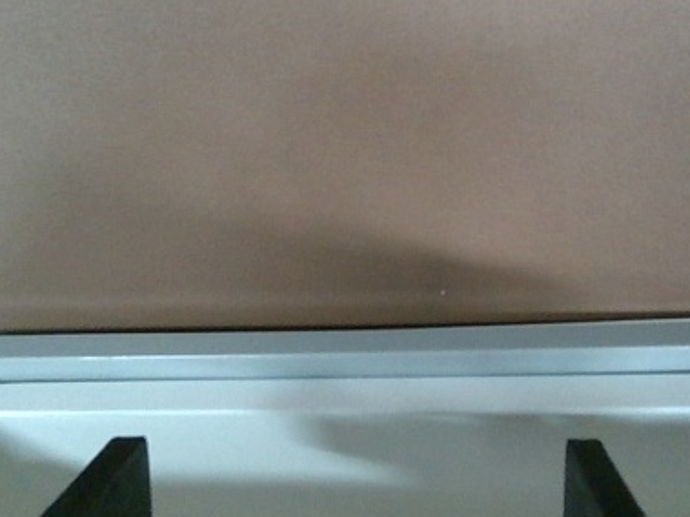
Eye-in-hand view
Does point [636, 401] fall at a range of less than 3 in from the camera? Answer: No
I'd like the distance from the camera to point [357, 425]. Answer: Roughly 7.0 in
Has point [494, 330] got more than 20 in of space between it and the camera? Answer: No
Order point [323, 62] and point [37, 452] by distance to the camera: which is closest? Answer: Point [323, 62]
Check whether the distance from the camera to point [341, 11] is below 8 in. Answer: Yes
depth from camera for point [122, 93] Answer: Roughly 6.7 in
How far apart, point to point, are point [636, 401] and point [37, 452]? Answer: Roughly 6.3 in
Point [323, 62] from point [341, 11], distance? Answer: Roughly 0.5 in
